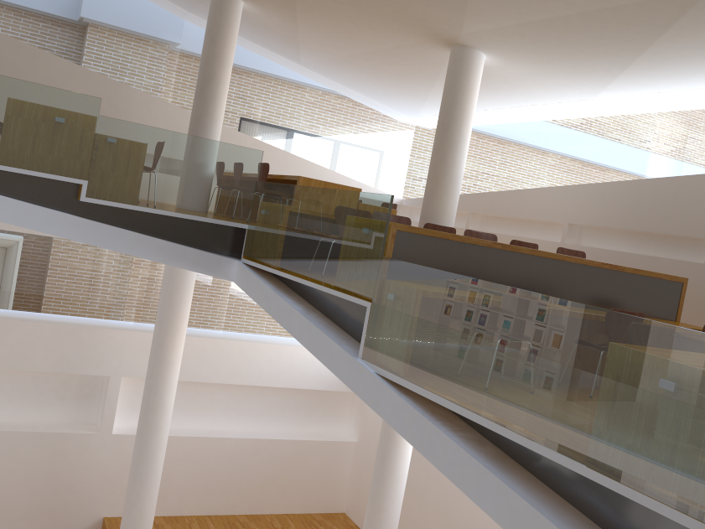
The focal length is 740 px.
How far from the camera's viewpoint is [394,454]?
9.02 m

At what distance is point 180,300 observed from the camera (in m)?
10.0

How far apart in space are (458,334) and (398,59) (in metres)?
6.51

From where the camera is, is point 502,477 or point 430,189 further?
point 430,189

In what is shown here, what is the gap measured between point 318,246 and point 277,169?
6344 mm

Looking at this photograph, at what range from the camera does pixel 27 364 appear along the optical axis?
36.4 ft

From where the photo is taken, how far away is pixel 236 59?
1207 centimetres

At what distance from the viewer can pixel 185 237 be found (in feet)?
25.0

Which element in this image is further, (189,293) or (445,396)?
(189,293)

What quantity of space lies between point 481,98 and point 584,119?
5.77 feet

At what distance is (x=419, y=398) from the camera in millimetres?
4970

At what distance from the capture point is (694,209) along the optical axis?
7.74 m

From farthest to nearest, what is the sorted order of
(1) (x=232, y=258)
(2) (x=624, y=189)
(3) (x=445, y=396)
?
(2) (x=624, y=189), (1) (x=232, y=258), (3) (x=445, y=396)

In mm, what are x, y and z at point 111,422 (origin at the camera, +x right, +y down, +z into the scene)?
(-3747, 2468, 11717)

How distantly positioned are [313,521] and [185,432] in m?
2.77

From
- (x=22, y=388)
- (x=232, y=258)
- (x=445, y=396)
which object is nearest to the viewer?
(x=445, y=396)

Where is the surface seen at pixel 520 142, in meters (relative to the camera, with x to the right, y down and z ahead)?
(2.45, -1.78, 10.74)

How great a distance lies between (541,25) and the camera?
24.2 ft

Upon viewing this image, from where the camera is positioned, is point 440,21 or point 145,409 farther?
point 145,409

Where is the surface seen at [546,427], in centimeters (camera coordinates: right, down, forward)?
(101, 85, 385)

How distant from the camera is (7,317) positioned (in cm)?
1105

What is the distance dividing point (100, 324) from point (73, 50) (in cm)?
414

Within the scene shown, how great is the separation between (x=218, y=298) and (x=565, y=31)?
730 centimetres
